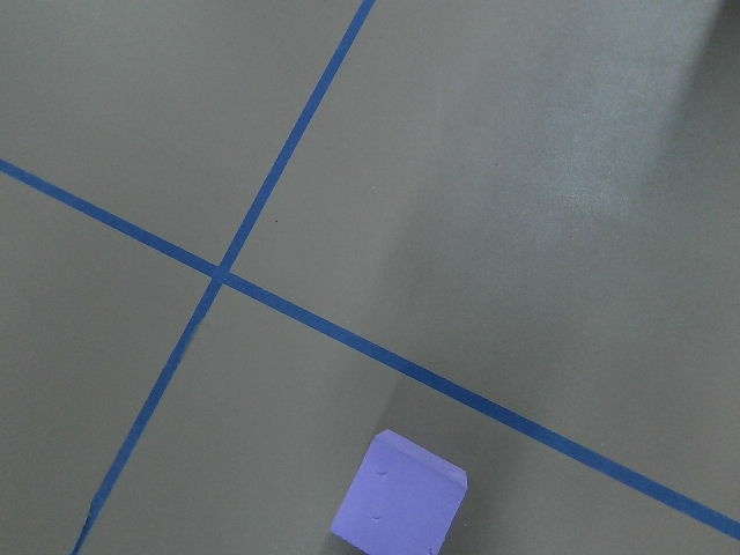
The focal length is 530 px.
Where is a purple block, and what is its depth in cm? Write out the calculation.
Pixel: (399, 497)
Endpoints: (352, 479), (450, 527)
Size in the image = sqrt((450 - 352)**2 + (527 - 479)**2) = 109 px
Actual size ~ 6.2 cm
Depth = focal length * actual size / size in the image = 530 * 6.2 / 109 = 30.1 cm
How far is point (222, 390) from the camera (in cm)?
40.4
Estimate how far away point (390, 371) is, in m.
0.388
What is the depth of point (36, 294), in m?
0.446
